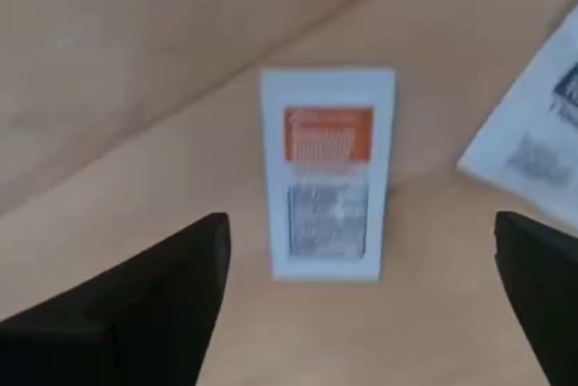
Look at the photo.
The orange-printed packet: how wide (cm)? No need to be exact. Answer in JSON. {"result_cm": 3}
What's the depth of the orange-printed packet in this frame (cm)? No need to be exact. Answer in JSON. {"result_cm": 11}
